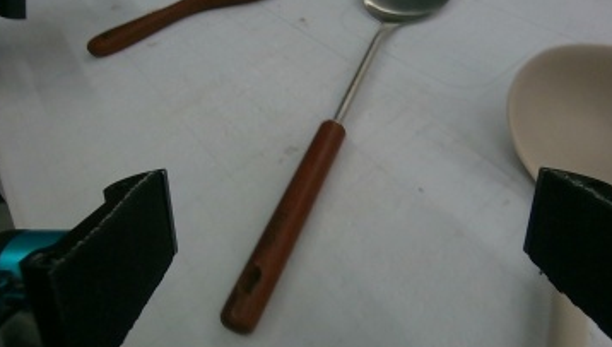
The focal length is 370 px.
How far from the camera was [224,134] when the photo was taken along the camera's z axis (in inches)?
10.09

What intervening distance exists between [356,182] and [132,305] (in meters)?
0.16

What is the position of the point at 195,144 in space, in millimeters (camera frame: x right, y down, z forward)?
(-75, -20, 254)

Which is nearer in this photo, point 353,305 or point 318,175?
point 353,305

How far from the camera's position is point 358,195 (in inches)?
8.40

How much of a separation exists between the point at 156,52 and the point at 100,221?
0.984ft

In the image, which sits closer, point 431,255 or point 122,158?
point 431,255

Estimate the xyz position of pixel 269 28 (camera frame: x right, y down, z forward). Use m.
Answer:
(-0.032, -0.128, 0.324)

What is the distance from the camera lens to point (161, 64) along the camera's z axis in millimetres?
314

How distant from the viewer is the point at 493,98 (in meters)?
0.24

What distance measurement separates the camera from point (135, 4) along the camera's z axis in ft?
1.25

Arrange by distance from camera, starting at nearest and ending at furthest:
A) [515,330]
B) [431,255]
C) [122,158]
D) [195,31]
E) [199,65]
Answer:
[515,330] < [431,255] < [122,158] < [199,65] < [195,31]

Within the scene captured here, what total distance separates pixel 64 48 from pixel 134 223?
0.36 m

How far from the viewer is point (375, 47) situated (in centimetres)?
28.0

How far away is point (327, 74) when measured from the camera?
0.28 m

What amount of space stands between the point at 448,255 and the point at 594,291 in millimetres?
114

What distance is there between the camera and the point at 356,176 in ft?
0.72

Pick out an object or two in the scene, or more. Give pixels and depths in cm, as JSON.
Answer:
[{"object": "metal spoon", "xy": [349, 98], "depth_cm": 25.0}]
